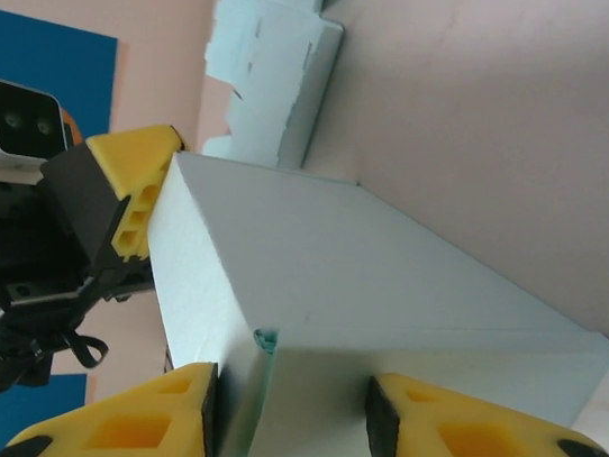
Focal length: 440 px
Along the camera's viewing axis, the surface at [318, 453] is 9.5 centimeters out.
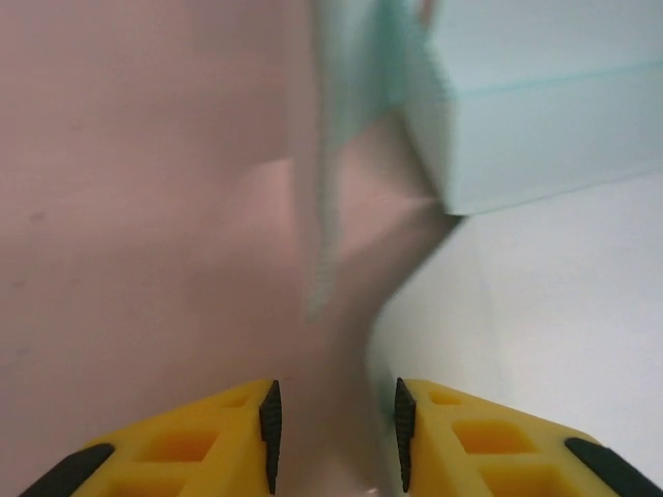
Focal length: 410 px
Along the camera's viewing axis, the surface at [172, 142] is 10.6 centimeters out.
